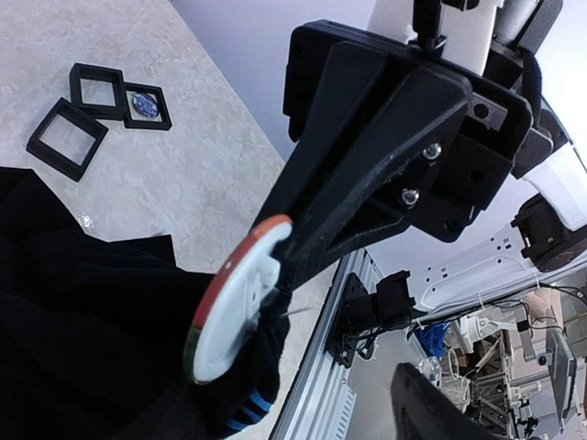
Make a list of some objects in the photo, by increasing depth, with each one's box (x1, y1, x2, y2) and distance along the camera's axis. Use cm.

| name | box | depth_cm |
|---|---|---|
| black square frame | [27, 98, 108, 182] | 26.9 |
| clear plastic piece | [76, 212, 94, 234] | 27.1 |
| black square frame | [70, 63, 128, 120] | 29.8 |
| blue round object | [132, 93, 159, 118] | 37.8 |
| black square frame | [124, 82, 172, 131] | 39.2 |

